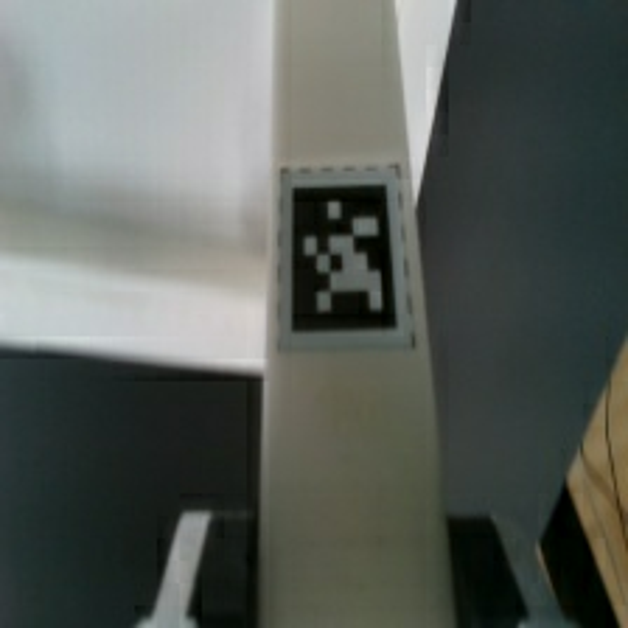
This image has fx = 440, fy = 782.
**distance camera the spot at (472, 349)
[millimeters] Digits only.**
285

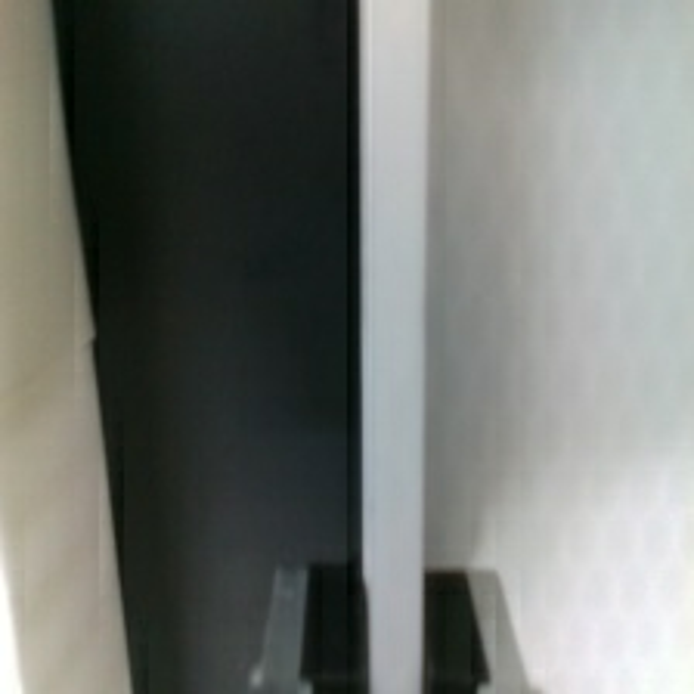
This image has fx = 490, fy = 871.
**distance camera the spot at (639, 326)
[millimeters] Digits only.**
77

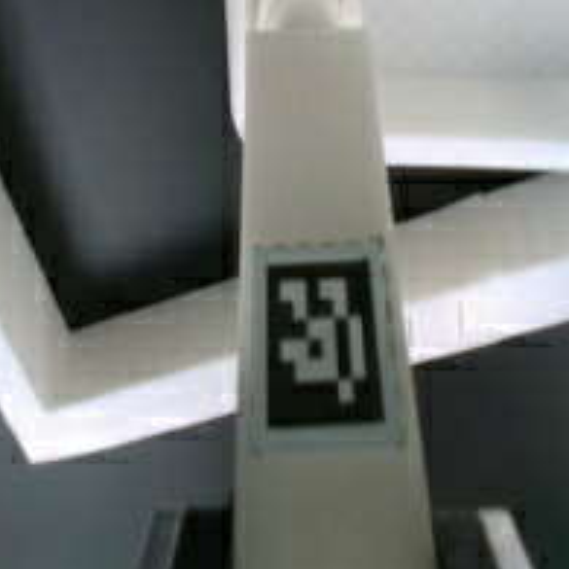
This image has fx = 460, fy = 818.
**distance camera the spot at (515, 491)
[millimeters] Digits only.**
279

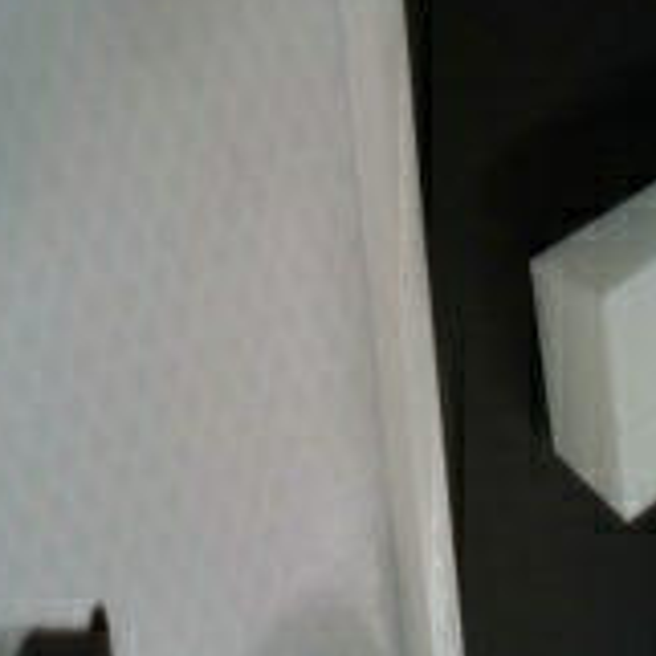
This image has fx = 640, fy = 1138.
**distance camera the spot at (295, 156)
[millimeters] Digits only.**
148

